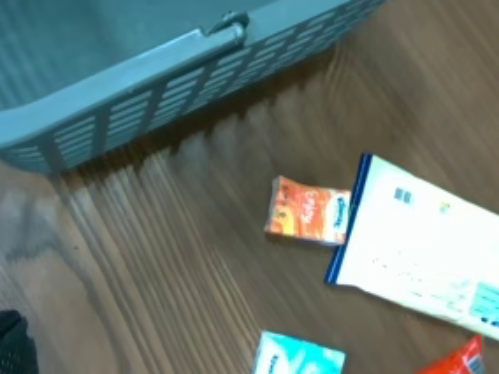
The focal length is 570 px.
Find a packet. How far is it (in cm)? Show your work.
Position in the image: (438, 255)
Edges: (427, 314), (470, 204)
Size in pixels = sqrt((470 - 427)**2 + (314 - 204)**2) = 118 px
Actual size ~ 12.1 cm
Depth = focal length * actual size / size in pixels = 570 * 12.1 / 118 = 58.4 cm
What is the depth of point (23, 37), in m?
0.49
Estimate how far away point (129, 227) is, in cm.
50.2
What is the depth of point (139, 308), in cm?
48.6
